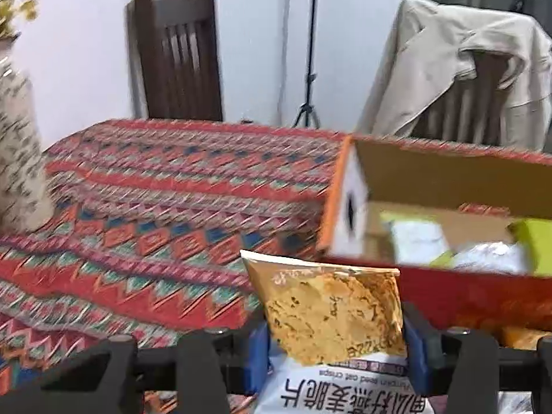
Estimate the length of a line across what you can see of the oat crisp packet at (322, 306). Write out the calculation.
Physical size ≈ 3.1 cm
Opposite edges: (316, 365), (327, 264)
Apparent size = √((327 - 316)² + (365 - 264)²) = 102 px
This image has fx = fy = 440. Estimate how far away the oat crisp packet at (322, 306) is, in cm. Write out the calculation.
Depth = focal length · physical size / apparent size = 440 · 3.1 / 102 = 13.4 cm
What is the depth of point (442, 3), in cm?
196.1
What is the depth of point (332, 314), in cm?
12.9
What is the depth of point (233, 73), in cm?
136.6
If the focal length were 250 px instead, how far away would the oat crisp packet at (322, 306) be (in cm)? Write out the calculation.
Depth = focal length · physical size / apparent size = 250 · 3.1 / 102 = 7.6 cm
